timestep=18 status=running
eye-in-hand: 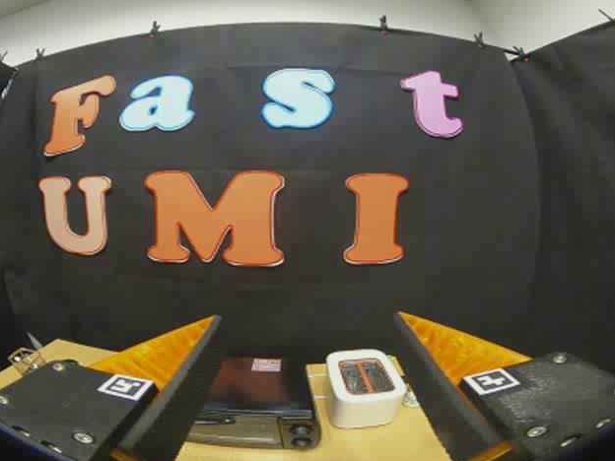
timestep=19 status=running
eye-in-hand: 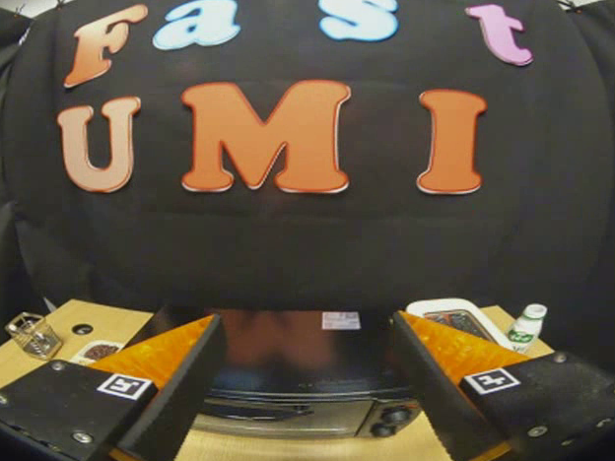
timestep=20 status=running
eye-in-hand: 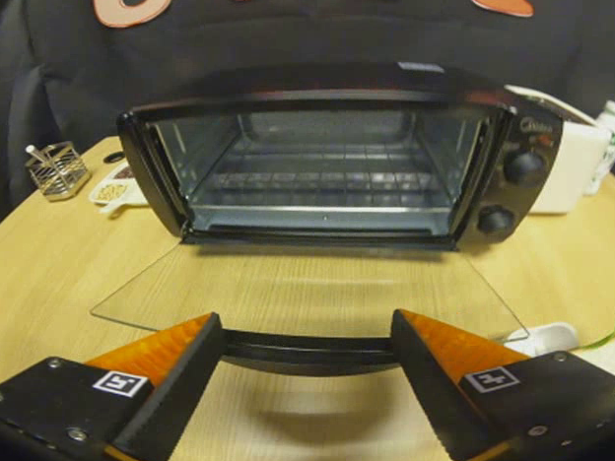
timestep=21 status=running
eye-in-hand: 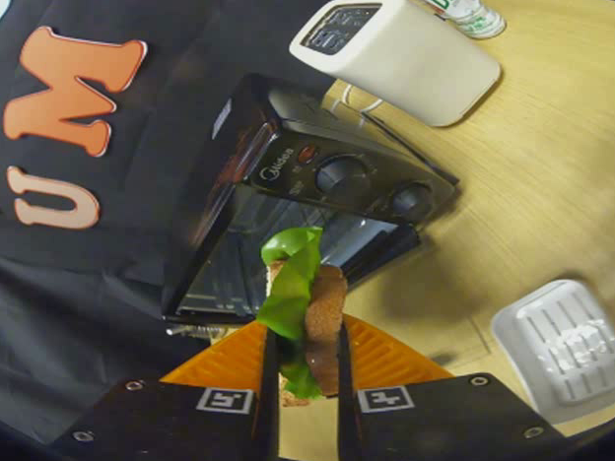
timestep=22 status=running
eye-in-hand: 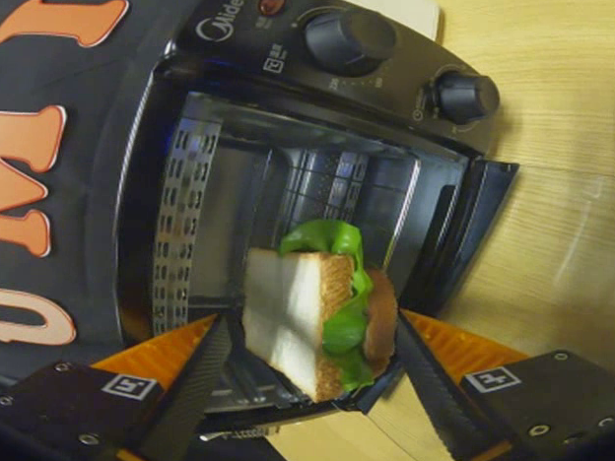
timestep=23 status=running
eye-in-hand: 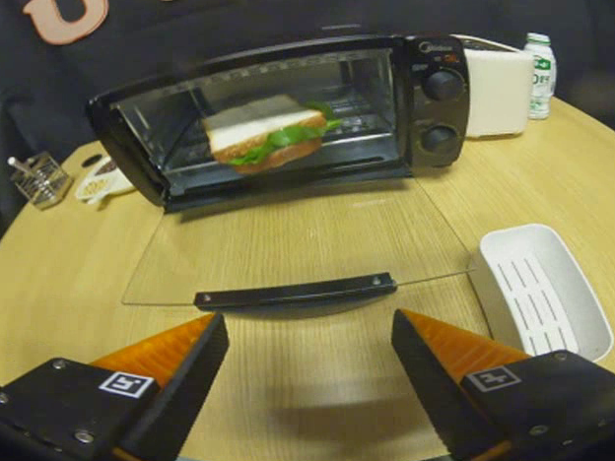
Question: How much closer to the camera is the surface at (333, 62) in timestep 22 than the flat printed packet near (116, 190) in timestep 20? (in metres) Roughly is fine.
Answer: 0.36

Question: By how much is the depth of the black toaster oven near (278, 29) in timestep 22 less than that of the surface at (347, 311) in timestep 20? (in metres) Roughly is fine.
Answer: 0.19

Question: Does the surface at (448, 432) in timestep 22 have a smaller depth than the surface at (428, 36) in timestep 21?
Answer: Yes

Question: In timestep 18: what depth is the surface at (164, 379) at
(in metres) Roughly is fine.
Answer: 0.09

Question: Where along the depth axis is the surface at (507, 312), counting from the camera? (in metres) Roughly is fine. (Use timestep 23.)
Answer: 0.17

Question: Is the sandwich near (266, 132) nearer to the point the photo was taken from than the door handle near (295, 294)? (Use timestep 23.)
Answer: No

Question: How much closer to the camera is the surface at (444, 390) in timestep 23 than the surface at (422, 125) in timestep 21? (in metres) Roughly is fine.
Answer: 0.24

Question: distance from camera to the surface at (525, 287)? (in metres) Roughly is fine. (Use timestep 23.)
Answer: 0.22

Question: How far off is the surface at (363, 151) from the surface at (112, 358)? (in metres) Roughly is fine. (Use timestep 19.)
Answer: 0.58

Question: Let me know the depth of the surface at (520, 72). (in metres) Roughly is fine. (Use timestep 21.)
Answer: 0.22

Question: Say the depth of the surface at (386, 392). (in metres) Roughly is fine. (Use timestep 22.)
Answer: 0.22

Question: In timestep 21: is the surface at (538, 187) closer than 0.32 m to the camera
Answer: Yes

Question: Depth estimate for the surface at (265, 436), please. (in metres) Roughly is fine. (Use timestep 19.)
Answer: 0.38

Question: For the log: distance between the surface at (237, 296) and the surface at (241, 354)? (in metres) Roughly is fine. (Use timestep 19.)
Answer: 0.34

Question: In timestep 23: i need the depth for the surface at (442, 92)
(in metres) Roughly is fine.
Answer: 0.24

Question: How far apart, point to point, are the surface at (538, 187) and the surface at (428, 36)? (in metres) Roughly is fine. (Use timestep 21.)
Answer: 0.17

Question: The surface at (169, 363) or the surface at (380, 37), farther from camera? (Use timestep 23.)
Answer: surface at (380, 37)

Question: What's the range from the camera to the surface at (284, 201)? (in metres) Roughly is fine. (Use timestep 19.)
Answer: 0.63

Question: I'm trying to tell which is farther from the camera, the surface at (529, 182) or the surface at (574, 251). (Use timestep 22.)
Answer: surface at (529, 182)

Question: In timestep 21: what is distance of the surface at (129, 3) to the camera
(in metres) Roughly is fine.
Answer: 0.36

